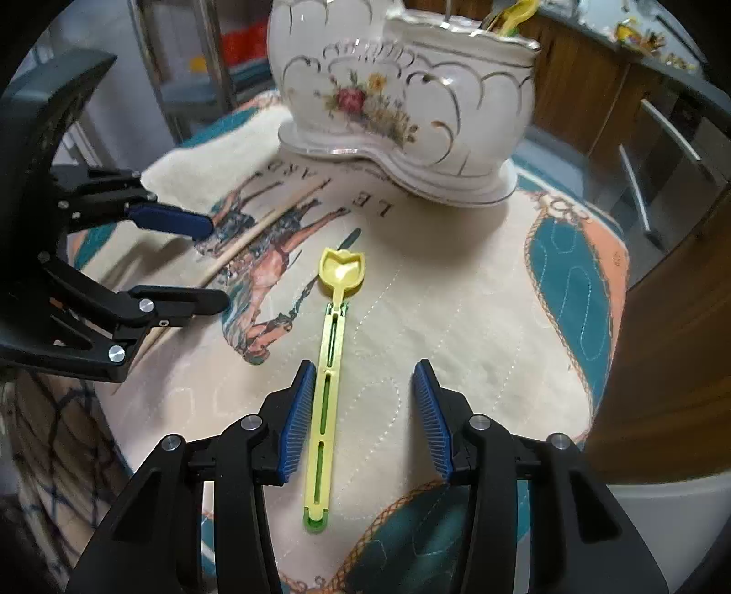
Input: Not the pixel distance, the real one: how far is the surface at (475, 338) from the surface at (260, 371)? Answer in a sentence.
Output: The straight-line distance between the surface at (475, 338) and the surface at (260, 371) is 10.7cm.
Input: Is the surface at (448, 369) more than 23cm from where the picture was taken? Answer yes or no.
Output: no
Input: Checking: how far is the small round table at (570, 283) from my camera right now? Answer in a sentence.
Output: From where the picture was taken, the small round table at (570, 283) is about 14.6cm away.
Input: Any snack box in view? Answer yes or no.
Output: no
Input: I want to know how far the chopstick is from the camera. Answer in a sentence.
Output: The z-distance from the camera to the chopstick is 16.3cm.
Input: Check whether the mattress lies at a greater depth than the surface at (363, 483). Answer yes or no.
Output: I can't find the mattress in this picture.
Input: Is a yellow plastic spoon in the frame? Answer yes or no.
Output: yes
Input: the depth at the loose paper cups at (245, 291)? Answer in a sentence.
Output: The camera can't see the loose paper cups from here.
